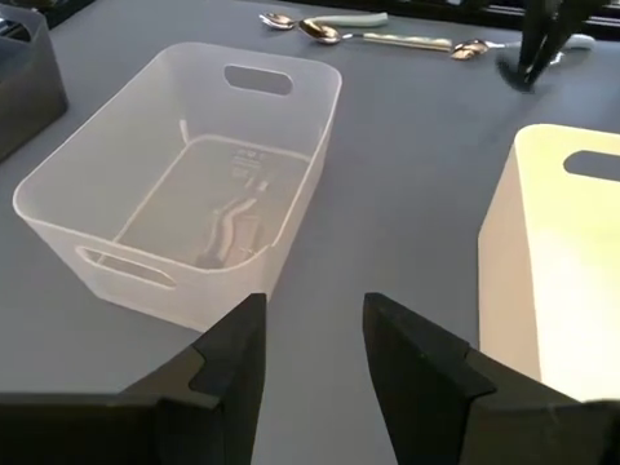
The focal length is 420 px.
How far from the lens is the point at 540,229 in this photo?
1.009 feet

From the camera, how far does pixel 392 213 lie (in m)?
0.318

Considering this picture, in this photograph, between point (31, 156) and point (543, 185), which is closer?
point (543, 185)

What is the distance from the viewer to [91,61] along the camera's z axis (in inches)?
17.62

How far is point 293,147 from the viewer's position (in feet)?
1.153

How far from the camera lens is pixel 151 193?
318mm

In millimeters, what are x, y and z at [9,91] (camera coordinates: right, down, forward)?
(-241, -114, 315)

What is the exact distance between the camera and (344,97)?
418 mm

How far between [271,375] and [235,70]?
9.10 inches

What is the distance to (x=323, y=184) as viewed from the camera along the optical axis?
1.102ft

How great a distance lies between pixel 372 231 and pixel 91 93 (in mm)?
319

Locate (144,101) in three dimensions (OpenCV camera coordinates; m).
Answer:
(-0.119, -0.094, 0.290)

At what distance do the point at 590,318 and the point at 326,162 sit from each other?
21.1cm

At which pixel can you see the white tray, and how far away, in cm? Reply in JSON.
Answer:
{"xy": [594, 246], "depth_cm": 30.3}

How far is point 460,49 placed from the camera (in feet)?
1.572

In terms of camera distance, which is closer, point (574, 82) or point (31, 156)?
point (31, 156)

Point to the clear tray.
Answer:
(182, 182)

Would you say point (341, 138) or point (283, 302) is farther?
point (341, 138)

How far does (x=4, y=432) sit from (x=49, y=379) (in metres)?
0.233
